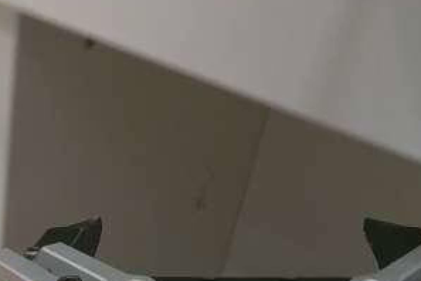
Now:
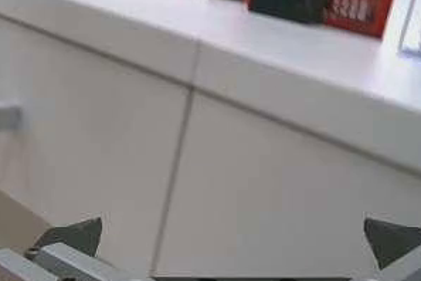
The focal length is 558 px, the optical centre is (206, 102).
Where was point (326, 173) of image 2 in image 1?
out of view
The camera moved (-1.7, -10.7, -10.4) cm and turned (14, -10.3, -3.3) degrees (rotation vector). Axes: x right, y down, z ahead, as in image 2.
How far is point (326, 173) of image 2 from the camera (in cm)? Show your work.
Match in image 1: out of view, so can't triangulate
Depth ≈ 26.4 cm
